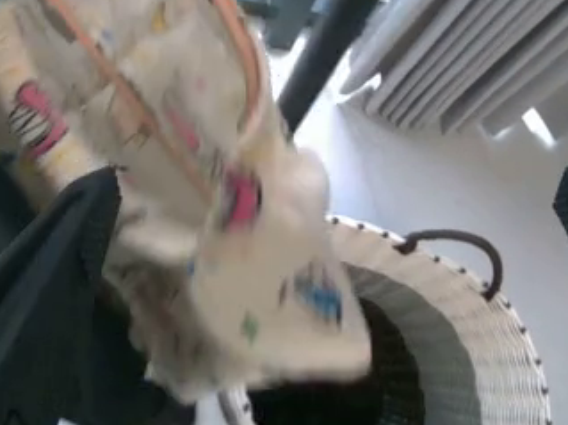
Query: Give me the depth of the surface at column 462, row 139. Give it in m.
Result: 1.46
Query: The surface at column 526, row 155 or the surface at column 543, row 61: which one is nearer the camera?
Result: surface at column 543, row 61
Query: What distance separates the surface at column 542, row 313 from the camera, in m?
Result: 1.37
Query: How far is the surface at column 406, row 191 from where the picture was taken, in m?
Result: 1.38
